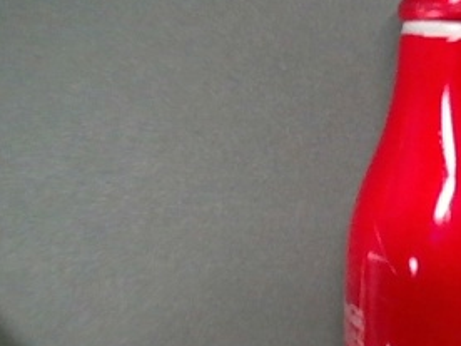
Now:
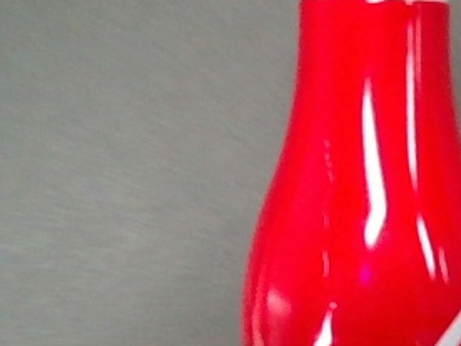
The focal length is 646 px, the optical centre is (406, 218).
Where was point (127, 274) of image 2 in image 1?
[132, 197]
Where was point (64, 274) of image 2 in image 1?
[76, 197]
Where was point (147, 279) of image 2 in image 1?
[150, 201]
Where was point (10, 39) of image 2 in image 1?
out of view
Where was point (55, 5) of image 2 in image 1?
out of view
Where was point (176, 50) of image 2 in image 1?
out of view
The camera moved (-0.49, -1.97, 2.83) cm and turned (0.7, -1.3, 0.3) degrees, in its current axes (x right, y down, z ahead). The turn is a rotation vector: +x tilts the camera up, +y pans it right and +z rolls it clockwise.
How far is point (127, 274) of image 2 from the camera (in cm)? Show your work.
Same point in image 1: (132, 197)
Lens distortion: small
Without the rotation = (132, 197) rotated by (-0.7, 1.3, -0.3) degrees = (149, 206)
Parallax in y = 206 − 274 = -68 px
Pixels from centre = 206 − 218 = -12 px
Depth = (focal length × move down − pixels from centre × move ahead) ÷ parallax = (646 × (-1.97) − (-12) × 2.83) ÷ (-68) = (-1272.62 − (-33.96)) ÷ (-68) = -1238.66 ÷ (-68) = 18.2 cm
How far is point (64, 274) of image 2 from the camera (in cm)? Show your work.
Same point in image 1: (76, 197)
Lens distortion: small
Without the rotation = (76, 197) rotated by (-0.7, 1.3, -0.3) degrees = (94, 207)
Parallax in y = 207 − 274 = -67 px
Pixels from centre = 207 − 218 = -11 px
Depth = (focal length × move down − pixels from centre × move ahead) ÷ parallax = (646 × (-1.97) − (-11) × 2.83) ÷ (-67) = (-1272.62 − (-31.13)) ÷ (-67) = -1241.49 ÷ (-67) = 18.5 cm
